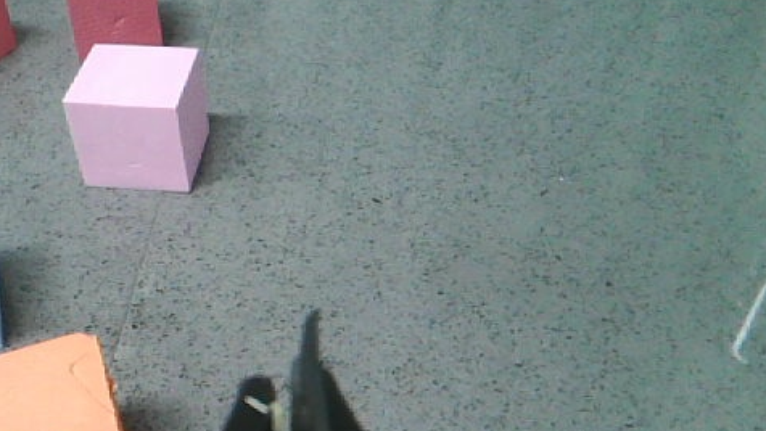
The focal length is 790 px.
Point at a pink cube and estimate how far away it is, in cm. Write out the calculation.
Location: (135, 100)
Endpoints: (133, 186), (138, 45)
Apparent size = √((138 − 133)² + (186 − 45)²) = 141 px
Actual size ≈ 8.2 cm
Distance = focal length × actual size ÷ apparent size = 790 × 8.2 ÷ 141 = 45.9 cm
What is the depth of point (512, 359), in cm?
36.5
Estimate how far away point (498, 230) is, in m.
0.43
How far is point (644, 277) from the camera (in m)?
0.40
